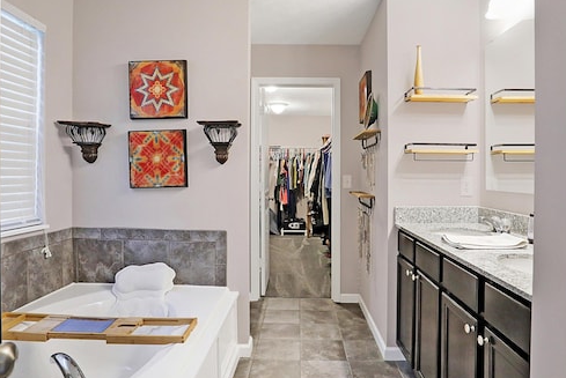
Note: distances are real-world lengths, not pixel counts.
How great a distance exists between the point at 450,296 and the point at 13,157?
7.76 ft

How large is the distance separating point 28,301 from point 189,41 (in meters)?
1.83

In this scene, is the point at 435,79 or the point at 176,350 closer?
the point at 176,350

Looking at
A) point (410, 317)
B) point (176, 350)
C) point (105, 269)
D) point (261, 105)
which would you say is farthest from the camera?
point (261, 105)

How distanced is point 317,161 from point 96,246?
4575 millimetres

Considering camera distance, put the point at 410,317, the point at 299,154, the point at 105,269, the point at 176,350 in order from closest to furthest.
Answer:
1. the point at 176,350
2. the point at 410,317
3. the point at 105,269
4. the point at 299,154

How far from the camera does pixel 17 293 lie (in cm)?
218

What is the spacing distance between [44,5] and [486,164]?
289cm

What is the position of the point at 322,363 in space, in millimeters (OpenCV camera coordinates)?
(262, 1142, 2519)

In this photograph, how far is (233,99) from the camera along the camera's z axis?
8.29 feet

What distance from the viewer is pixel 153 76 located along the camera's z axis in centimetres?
253

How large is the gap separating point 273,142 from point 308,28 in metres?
4.57

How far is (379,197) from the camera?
8.98 ft

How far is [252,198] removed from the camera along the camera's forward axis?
362cm

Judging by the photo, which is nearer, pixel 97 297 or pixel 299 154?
pixel 97 297

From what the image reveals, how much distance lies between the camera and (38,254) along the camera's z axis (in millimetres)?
2332

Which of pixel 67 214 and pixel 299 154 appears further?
pixel 299 154

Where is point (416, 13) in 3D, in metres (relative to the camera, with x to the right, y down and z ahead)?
(0.88, -1.16, 2.44)

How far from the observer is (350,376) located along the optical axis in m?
2.36

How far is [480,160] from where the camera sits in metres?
2.44

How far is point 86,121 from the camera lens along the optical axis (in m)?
2.58

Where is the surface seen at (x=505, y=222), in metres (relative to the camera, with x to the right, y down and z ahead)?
(1.24, 0.19, 2.06)

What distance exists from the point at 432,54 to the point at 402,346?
189 centimetres
